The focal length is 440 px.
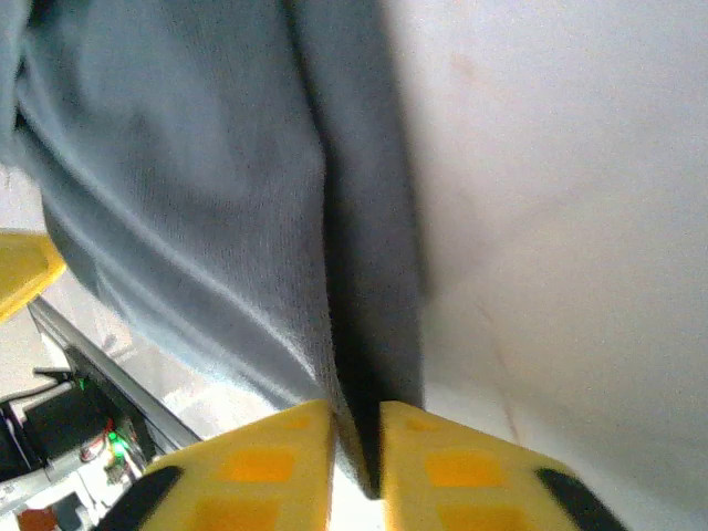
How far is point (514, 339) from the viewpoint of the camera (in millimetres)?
87

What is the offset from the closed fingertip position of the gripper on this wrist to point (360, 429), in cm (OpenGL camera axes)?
(0.1, -0.3, -0.4)

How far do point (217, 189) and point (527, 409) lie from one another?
0.092m

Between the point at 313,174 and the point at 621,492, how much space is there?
9.0cm

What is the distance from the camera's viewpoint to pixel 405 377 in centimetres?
10.3

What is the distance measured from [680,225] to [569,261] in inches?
0.66

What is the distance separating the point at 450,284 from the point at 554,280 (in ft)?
0.072

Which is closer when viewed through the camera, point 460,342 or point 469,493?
point 469,493

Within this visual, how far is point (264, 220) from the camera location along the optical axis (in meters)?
0.106

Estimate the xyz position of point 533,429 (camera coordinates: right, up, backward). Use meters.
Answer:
(0.039, -0.035, -0.093)

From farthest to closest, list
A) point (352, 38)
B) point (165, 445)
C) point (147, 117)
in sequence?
point (165, 445) > point (147, 117) > point (352, 38)

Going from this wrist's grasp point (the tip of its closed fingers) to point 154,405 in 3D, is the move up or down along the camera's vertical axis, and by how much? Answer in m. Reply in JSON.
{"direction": "down", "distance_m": 0.073}

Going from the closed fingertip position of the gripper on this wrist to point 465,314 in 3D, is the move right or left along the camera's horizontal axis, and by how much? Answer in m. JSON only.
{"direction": "right", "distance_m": 0.023}

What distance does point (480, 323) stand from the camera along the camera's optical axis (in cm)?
9.2

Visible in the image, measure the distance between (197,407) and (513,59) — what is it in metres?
0.249

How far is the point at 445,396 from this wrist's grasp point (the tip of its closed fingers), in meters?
0.026

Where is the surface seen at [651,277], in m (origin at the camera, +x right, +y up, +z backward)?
(0.046, -0.002, -0.066)

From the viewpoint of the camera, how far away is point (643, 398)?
0.074 m

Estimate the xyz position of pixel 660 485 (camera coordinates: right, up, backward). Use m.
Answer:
(0.056, -0.040, -0.078)

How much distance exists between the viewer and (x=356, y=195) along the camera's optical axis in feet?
0.314

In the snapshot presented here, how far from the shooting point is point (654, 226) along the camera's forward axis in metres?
0.063

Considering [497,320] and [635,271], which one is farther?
[497,320]

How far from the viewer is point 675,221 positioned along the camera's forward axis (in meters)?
0.062

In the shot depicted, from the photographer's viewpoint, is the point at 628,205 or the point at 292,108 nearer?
the point at 628,205

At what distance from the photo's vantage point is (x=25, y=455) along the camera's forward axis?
0.375 meters

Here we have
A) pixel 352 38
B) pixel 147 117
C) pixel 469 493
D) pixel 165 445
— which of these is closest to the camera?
pixel 469 493

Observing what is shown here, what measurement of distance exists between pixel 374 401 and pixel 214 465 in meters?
0.049
